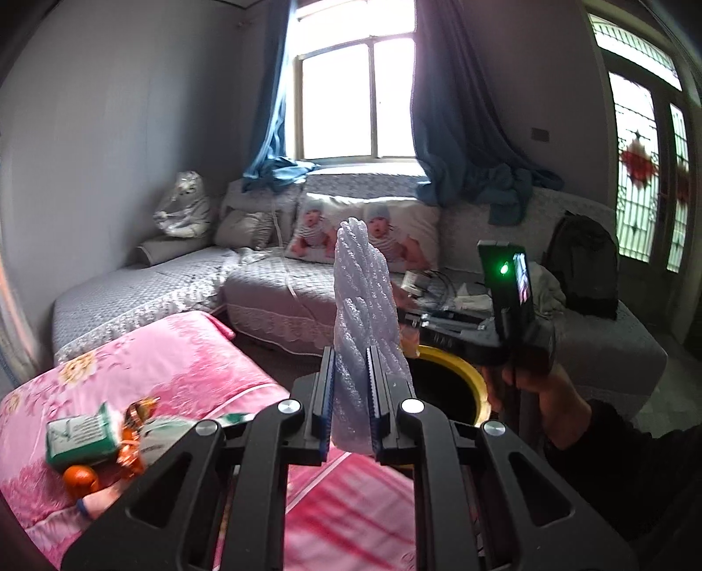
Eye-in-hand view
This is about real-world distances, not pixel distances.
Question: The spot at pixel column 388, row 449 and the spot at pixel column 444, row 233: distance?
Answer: Approx. 1.331 metres

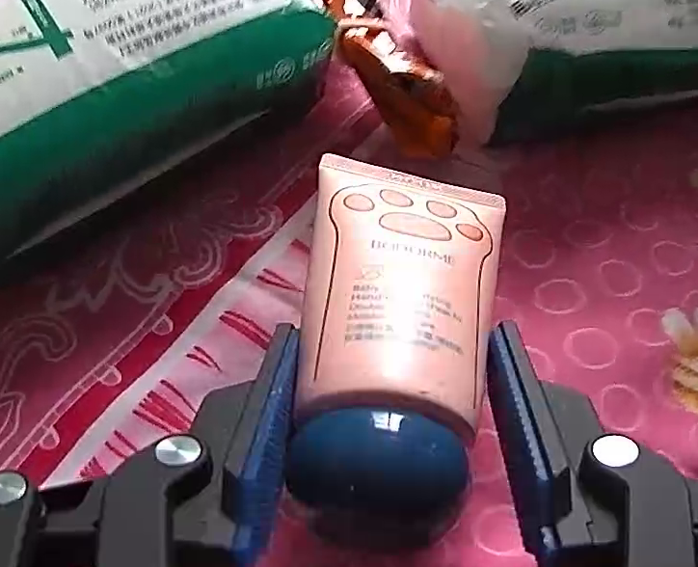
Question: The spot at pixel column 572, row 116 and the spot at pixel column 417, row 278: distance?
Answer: Approx. 0.118 metres

